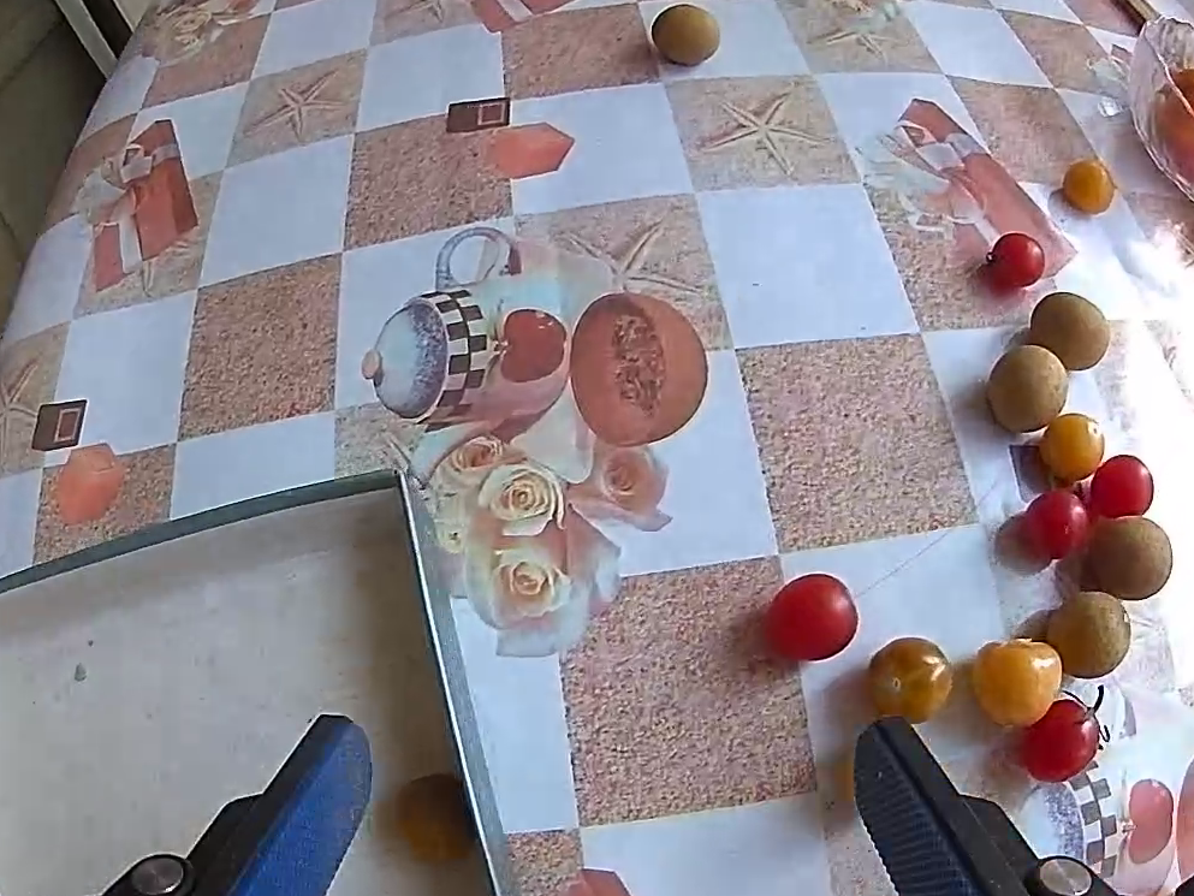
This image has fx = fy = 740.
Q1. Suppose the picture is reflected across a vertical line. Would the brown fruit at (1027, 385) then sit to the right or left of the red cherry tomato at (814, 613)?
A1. left

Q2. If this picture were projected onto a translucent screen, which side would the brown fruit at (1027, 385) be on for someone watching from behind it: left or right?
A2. left

